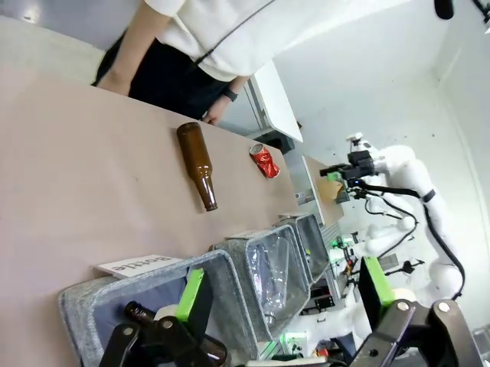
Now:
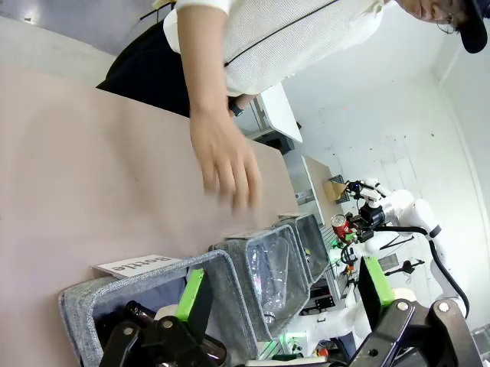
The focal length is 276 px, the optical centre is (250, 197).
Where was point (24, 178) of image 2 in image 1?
[24, 178]
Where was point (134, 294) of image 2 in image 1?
[134, 294]
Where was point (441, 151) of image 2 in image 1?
[441, 151]
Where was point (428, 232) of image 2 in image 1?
moved
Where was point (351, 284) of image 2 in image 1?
[351, 283]
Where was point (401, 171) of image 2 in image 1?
hidden
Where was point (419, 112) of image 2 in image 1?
[419, 112]
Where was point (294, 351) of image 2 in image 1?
[294, 351]
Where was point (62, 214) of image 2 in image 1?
[62, 214]
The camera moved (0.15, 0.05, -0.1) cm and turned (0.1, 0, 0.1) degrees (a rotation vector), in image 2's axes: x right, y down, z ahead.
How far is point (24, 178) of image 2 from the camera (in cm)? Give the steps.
Match in image 1: (24, 178)
Lens distortion: too large to triangulate
Depth by eye ≈ 26.3 cm
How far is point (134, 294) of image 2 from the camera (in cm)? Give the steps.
Match in image 1: (134, 294)
Lens distortion: too large to triangulate
Depth by eye ≈ 36.3 cm
